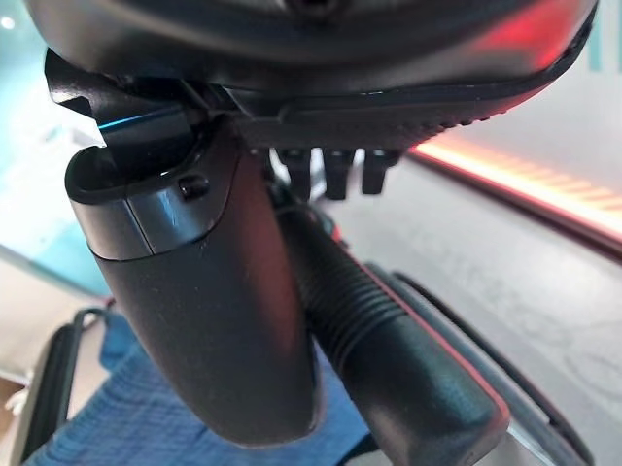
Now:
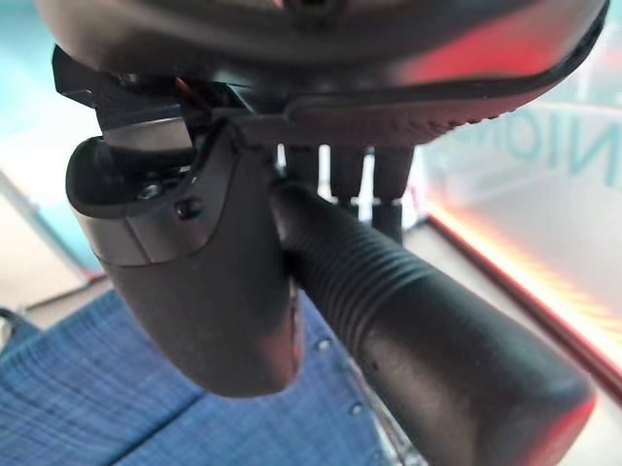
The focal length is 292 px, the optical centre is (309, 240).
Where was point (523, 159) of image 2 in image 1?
hidden
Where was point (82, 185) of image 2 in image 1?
on the gripper
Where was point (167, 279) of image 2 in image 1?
on the gripper
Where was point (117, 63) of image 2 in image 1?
on the gripper
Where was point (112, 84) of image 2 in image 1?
on the gripper
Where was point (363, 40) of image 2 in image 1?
on the gripper
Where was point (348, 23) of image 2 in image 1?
on the gripper
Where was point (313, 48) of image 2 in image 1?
on the gripper
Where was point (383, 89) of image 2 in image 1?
on the gripper
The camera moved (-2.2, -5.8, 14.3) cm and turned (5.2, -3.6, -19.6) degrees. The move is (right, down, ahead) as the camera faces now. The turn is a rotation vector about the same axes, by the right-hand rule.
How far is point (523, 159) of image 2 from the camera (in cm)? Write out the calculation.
Same point in image 1: hidden, so can't triangulate
Depth ≈ 70.4 cm
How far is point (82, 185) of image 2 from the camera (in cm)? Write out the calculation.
Same point in image 1: it moves with the camera, so can't triangulate
Depth ≈ 5.7 cm
